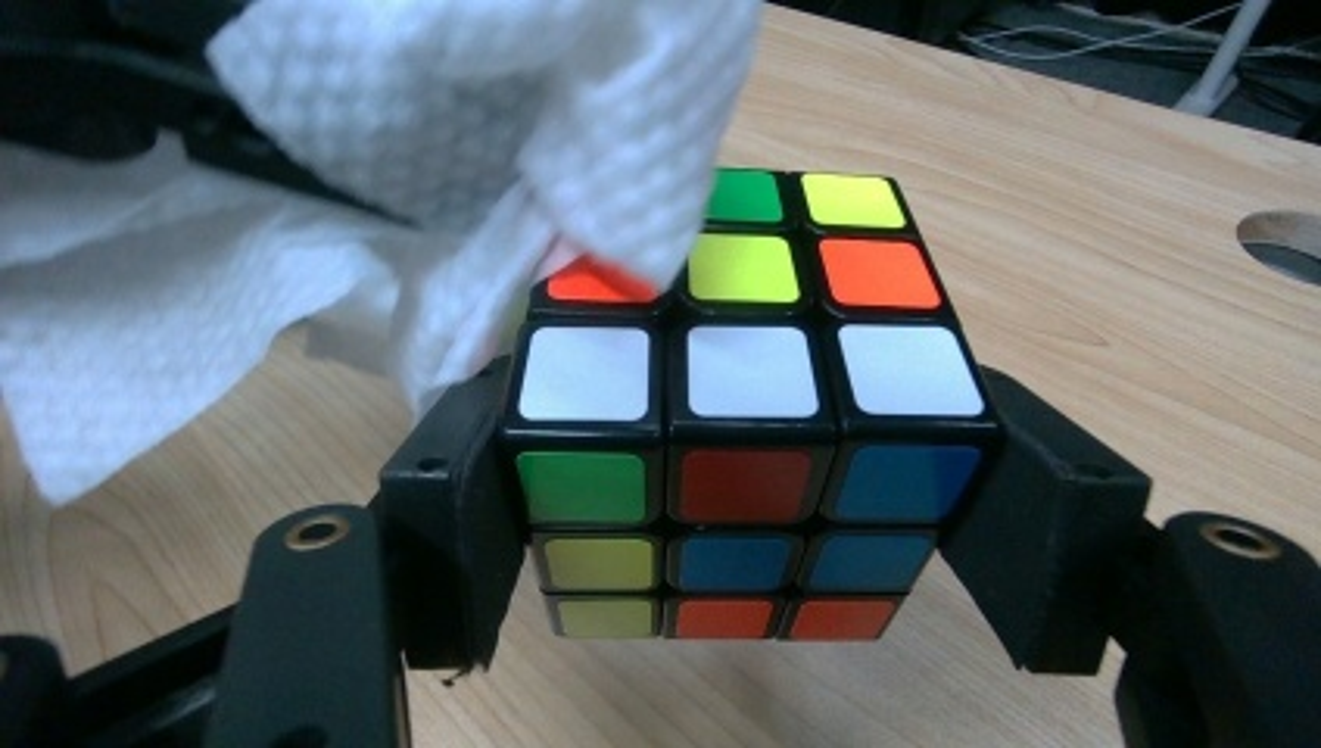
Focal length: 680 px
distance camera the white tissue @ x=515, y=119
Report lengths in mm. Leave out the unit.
73

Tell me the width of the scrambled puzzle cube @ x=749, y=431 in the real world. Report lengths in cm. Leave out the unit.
5.4

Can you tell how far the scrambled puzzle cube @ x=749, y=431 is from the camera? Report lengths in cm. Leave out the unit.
7.3

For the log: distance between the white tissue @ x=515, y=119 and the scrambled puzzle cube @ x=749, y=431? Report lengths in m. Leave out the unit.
0.042

